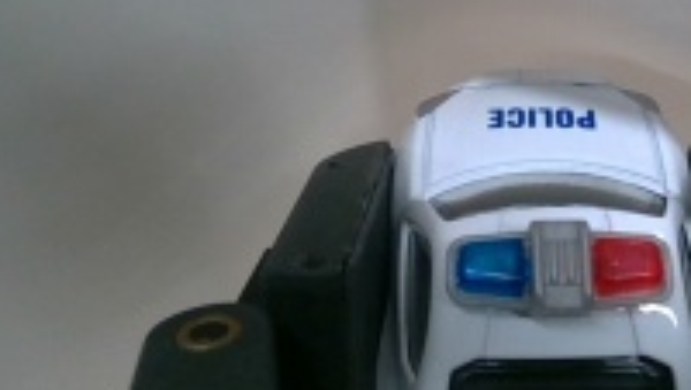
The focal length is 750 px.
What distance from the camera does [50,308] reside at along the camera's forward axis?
0.607 ft

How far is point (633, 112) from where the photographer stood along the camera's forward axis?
83 mm

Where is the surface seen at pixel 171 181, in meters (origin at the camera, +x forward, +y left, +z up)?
(0.183, 0.039, 0.003)

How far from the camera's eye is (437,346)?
2.52 inches

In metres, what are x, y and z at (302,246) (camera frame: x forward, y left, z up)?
(0.076, 0.004, -0.005)

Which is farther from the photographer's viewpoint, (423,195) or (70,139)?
(70,139)

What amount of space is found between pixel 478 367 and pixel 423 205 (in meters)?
0.018

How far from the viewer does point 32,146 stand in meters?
0.194

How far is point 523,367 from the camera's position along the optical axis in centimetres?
6.2

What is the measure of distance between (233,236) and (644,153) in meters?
0.115

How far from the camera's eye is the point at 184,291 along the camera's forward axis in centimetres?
17.7

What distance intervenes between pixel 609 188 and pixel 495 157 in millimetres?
12

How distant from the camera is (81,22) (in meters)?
0.198

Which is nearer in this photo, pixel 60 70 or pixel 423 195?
pixel 423 195

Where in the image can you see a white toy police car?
(544,319)

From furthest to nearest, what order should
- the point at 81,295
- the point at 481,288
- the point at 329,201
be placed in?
the point at 81,295
the point at 329,201
the point at 481,288

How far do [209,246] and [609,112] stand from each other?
0.377 ft

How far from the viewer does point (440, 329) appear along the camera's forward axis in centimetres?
6.4

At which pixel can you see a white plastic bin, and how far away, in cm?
[57, 94], 19.5 cm
